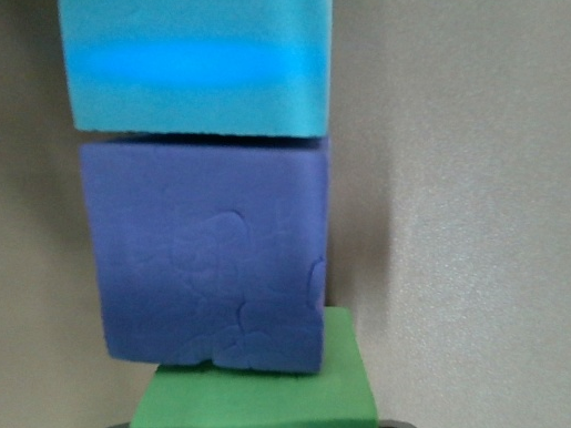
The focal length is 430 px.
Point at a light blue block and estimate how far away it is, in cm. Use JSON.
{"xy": [220, 52], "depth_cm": 9.0}
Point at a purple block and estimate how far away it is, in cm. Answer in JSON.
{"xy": [210, 224], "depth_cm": 10.3}
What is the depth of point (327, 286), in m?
0.169
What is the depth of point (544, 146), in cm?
14.6
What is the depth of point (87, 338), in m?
0.184
